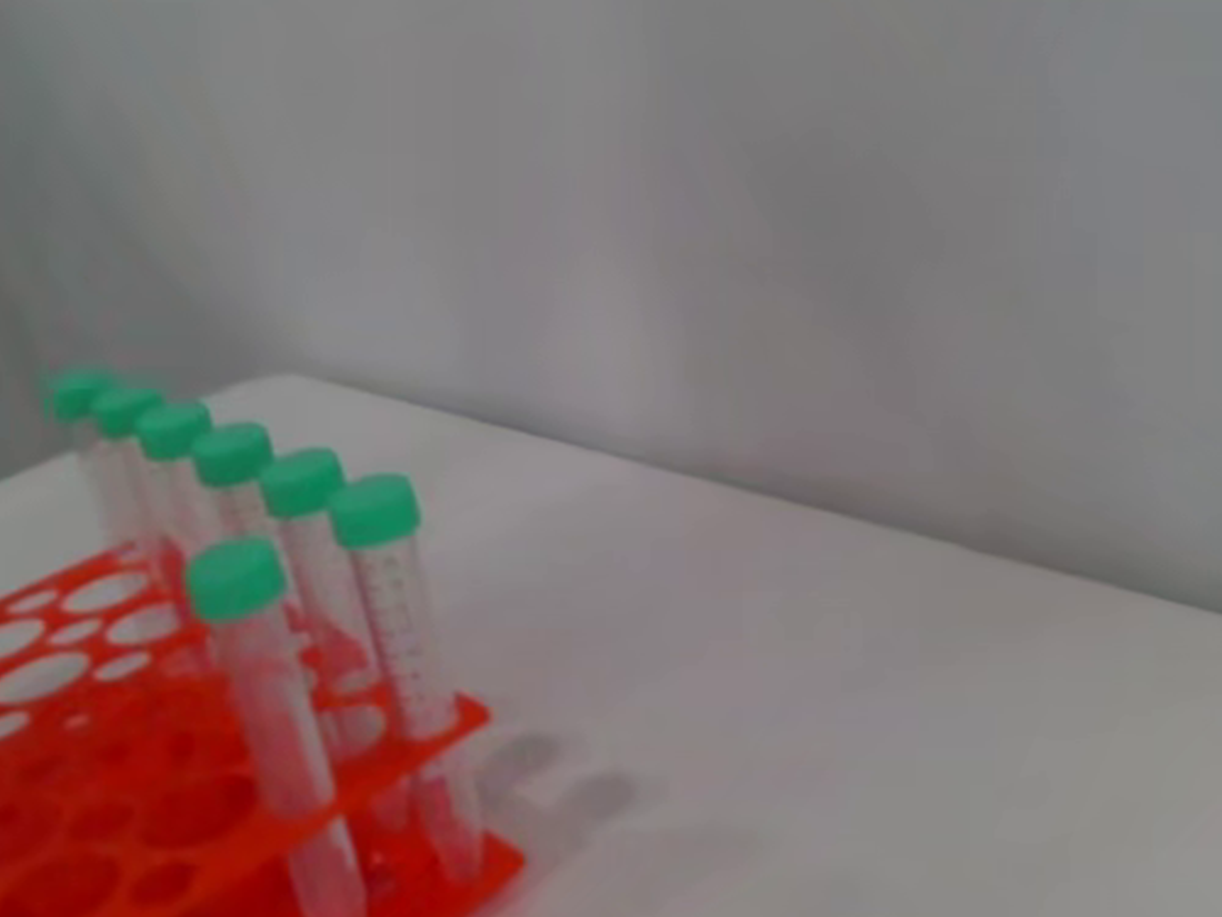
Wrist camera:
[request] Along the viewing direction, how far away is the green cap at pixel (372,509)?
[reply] 34.9 centimeters
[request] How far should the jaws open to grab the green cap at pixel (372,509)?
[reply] 2.0 centimeters
